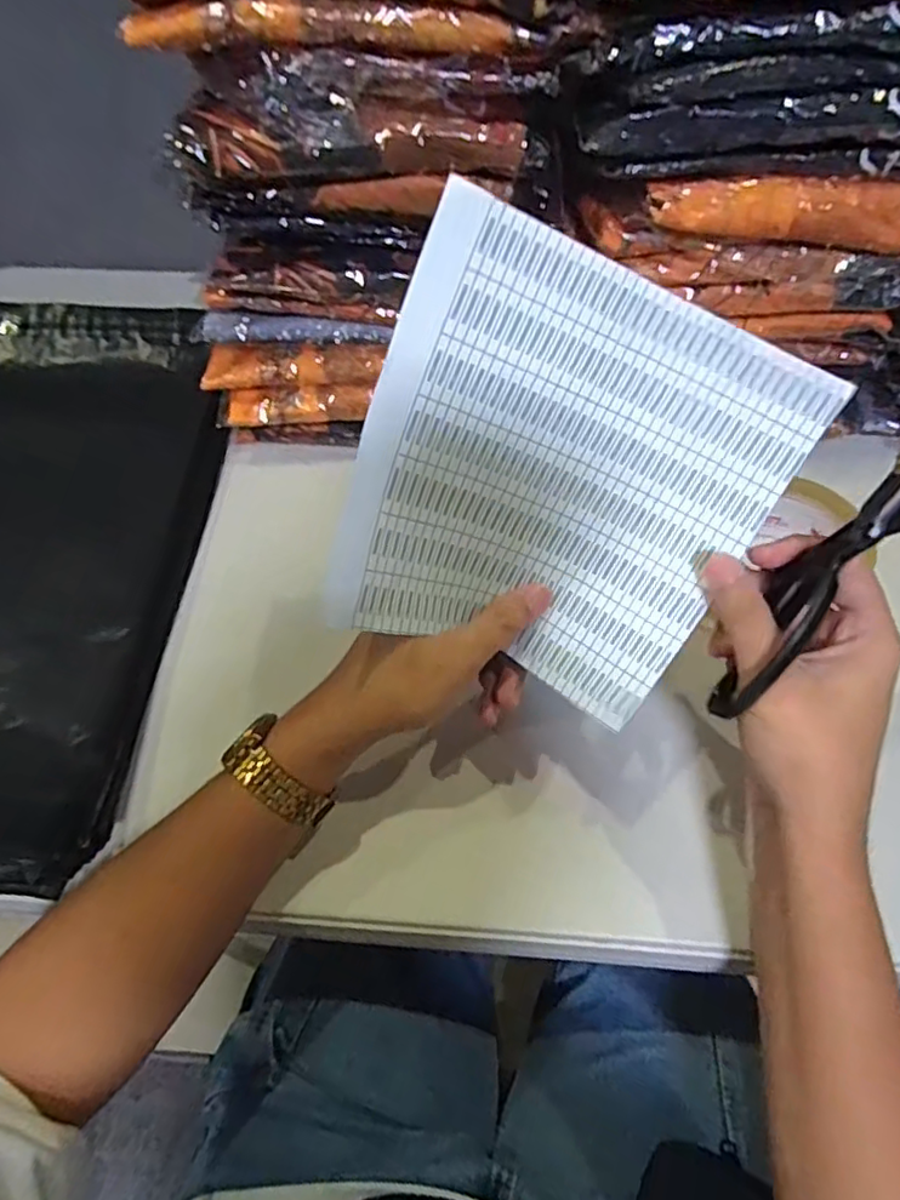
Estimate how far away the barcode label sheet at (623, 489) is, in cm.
32.3
